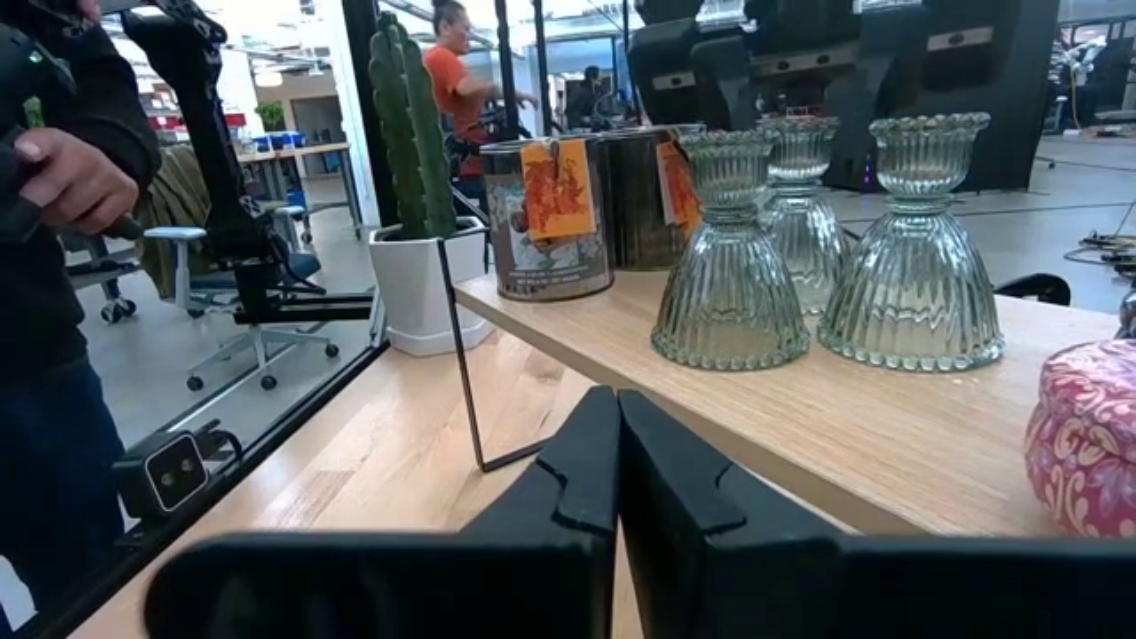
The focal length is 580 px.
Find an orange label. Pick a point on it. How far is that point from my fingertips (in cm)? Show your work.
Where the fingertips would meet: pixel (623, 417), depth ≈ 10.9 cm
Orange label: pixel (554, 162), depth ≈ 31.3 cm
Forward = object depth − fingertip depth = 31.3 − 10.9 = 20.4 cm
Right of the fingertips ≈ -1.7 cm
Down from the fingertips ≈ -10.4 cm
Distance = √(forward² + right² + down²) = √(20.4² + (-1.7)² + (-10.4)²) = 23.0 cm
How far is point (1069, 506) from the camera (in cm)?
12.5
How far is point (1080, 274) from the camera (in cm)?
292.8
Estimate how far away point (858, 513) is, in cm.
15.6
